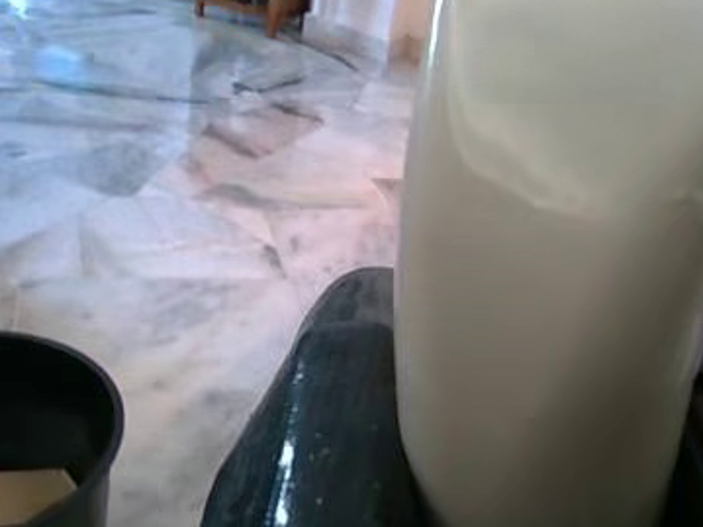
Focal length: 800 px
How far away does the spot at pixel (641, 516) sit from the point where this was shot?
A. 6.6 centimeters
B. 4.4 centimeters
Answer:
A. 6.6 centimeters
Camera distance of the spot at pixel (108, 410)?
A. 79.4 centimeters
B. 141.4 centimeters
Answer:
A. 79.4 centimeters
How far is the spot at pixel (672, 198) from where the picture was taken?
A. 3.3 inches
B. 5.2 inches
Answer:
A. 3.3 inches
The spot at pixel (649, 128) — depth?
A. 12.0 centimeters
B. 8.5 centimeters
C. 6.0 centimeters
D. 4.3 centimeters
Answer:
B. 8.5 centimeters
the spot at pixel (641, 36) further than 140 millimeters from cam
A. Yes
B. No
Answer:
B. No
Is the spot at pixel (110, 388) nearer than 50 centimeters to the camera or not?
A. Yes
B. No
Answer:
B. No
